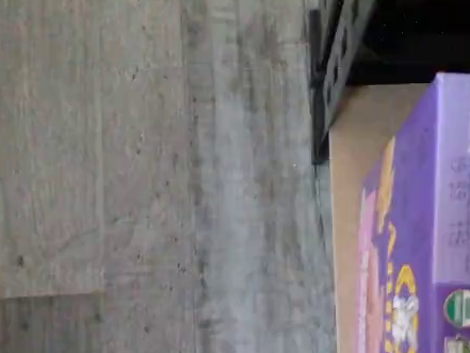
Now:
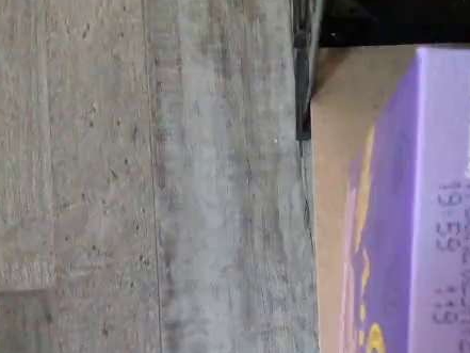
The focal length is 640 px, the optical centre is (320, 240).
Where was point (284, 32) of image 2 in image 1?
[301, 75]
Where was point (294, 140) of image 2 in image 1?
[310, 165]
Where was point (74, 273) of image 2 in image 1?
[121, 278]
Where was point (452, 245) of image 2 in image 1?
[460, 196]
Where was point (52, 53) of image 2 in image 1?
[106, 92]
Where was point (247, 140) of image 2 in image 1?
[270, 165]
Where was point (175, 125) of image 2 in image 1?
[209, 152]
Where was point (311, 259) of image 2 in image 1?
[325, 267]
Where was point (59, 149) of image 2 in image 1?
[110, 172]
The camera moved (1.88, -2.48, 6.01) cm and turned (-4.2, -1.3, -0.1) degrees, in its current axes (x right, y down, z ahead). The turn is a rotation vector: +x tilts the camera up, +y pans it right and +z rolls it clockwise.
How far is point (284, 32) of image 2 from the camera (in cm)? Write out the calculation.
Same point in image 1: (301, 75)
Lens distortion: small
With the camera's turn undone = (301, 75) rotated by (4.2, 1.3, 0.1) degrees = (316, 24)
Disparity in x = 316 - 284 = 32 px
Pixels from centre = 316 - 320 = -4 px
Depth = (focal length * move right - pixels from centre * move ahead) / disparity = (640 * 1.88 - (-4) * 6.01) / 32 = (1203.2 - (-24.04)) / 32 = 1227.24 / 32 = 38.4 cm
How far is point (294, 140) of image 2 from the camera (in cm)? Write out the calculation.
Same point in image 1: (310, 165)
Lens distortion: small
With the camera's turn undone = (310, 165) rotated by (4.2, 1.3, 0.1) degrees = (325, 117)
Disparity in x = 325 - 294 = 31 px
Pixels from centre = 325 - 320 = 5 px
Depth = (focal length * move right - pixels from centre * move ahead) / disparity = (640 * 1.88 - 5 * 6.01) / 31 = (1203.2 - 30.05) / 31 = 1173.15 / 31 = 37.8 cm
